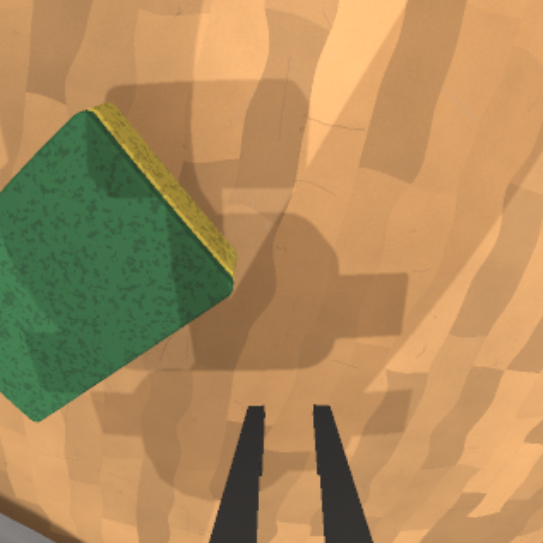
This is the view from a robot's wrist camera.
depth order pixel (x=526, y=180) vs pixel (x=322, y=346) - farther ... pixel (x=322, y=346)
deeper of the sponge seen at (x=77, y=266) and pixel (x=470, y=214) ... pixel (x=470, y=214)
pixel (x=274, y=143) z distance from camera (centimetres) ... 14.1
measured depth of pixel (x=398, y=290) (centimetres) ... 16.5
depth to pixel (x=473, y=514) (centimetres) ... 23.6
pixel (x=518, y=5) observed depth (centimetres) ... 11.9
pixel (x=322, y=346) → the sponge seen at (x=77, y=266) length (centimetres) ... 9.4
